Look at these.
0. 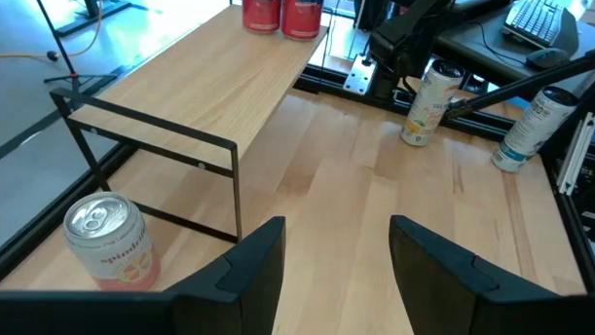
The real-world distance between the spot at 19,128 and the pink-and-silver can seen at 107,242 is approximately 195cm.
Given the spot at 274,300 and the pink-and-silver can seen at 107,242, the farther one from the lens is the pink-and-silver can seen at 107,242.
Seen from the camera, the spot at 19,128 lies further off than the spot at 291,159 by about 116cm.
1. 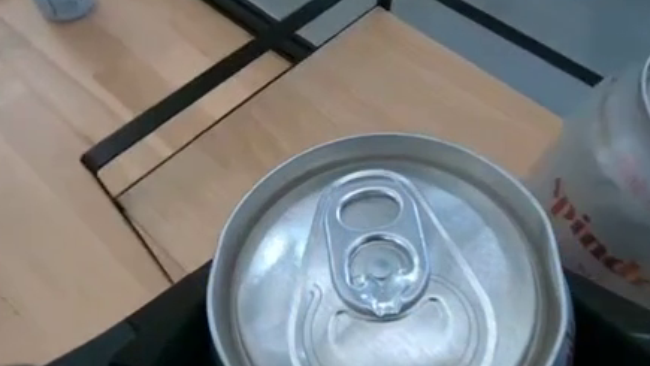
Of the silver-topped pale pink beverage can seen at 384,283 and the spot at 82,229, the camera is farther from the spot at 82,229.
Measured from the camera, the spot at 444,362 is 7cm away.
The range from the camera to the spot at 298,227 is 9cm.
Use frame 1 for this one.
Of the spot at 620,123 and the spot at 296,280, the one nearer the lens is the spot at 296,280.
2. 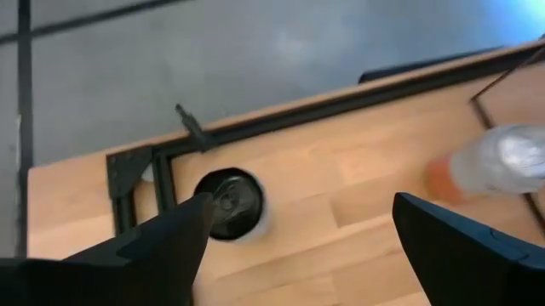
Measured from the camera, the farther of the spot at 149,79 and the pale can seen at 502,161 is the spot at 149,79.
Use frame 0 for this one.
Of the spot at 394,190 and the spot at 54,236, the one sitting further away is the spot at 394,190.
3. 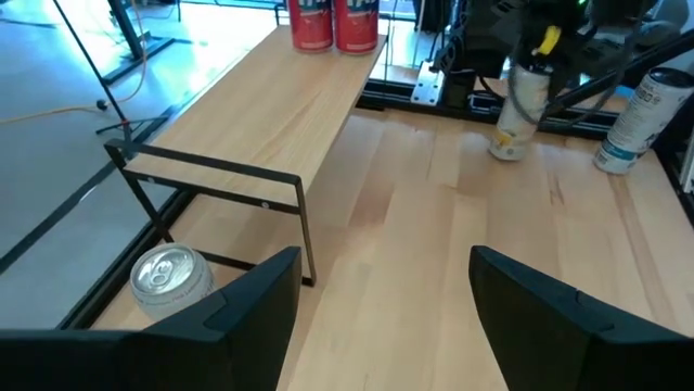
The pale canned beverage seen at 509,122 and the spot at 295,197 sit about 39cm from each other.
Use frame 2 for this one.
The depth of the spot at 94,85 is 137cm.
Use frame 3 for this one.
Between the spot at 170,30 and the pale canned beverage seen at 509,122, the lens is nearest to the pale canned beverage seen at 509,122.
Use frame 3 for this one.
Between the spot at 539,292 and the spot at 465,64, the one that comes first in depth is the spot at 539,292.
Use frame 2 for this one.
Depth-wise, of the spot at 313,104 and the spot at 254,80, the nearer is the spot at 313,104.
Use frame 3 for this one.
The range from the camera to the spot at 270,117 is 42cm.
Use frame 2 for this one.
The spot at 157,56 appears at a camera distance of 140cm.
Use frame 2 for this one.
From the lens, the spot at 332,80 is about 132cm away.
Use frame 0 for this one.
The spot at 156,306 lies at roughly 4cm from the camera.
